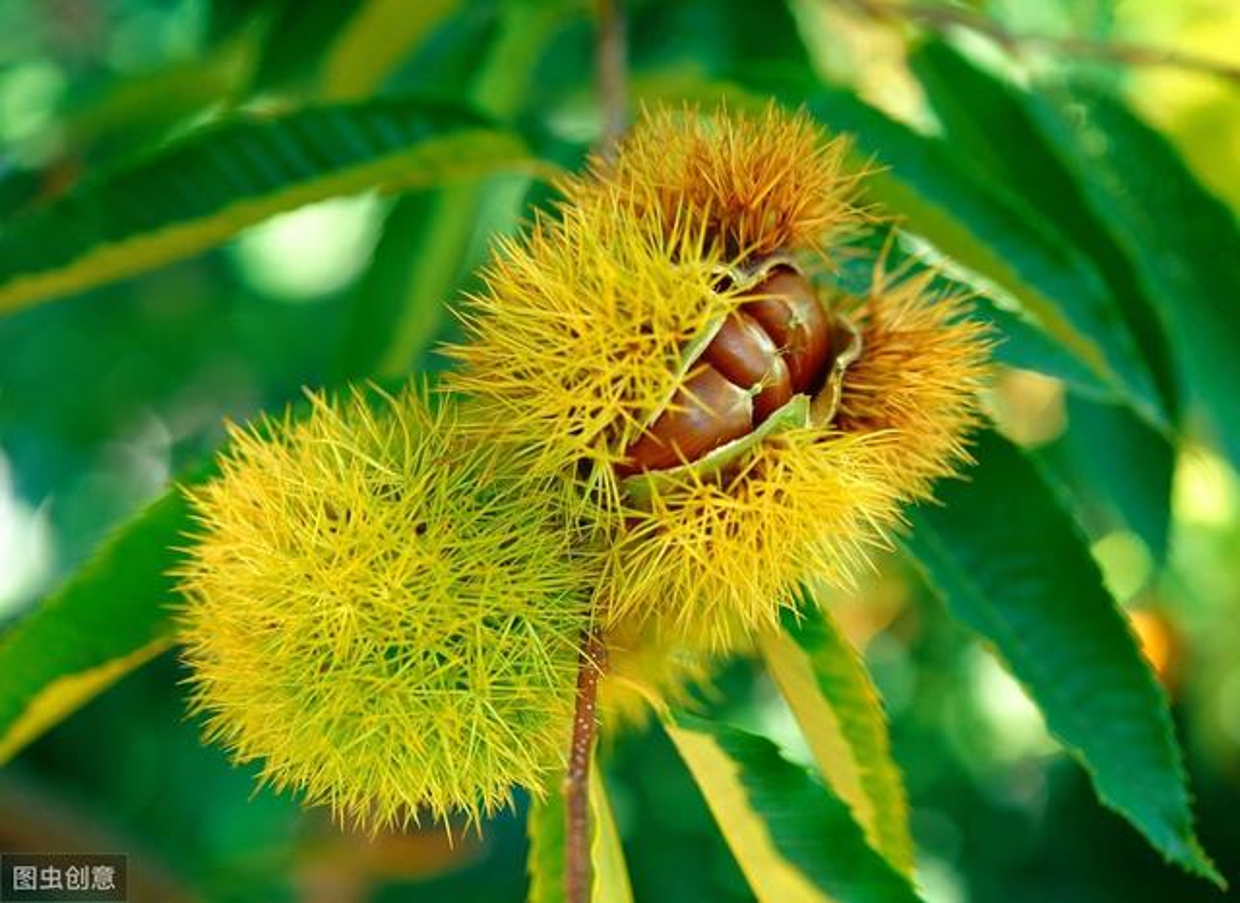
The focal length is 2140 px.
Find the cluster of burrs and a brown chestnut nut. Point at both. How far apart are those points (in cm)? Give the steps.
Cluster of burrs: at (576, 479), depth ≈ 31.3 cm
Brown chestnut nut: at (692, 423), depth ≈ 31.0 cm
Gap in the image plane ≈ 1.9 cm
Depth gap = 31.3 - 31.0 = 0.3 cm
Distance = √(gap in the image plane² + depth gap²) = √(1.9² + 0.3²) = 1.9 cm
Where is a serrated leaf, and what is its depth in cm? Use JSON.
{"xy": [1058, 638], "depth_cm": 35.2}
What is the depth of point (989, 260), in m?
0.375
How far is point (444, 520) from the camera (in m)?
0.310
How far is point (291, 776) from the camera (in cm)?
30.7
